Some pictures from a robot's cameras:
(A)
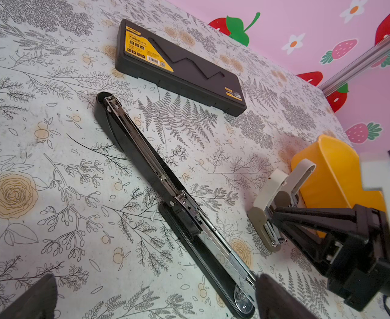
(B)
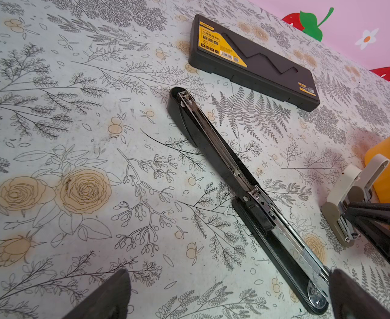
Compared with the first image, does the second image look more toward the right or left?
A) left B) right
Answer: A
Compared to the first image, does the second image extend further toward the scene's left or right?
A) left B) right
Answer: A
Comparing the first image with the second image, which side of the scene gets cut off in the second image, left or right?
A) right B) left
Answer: A
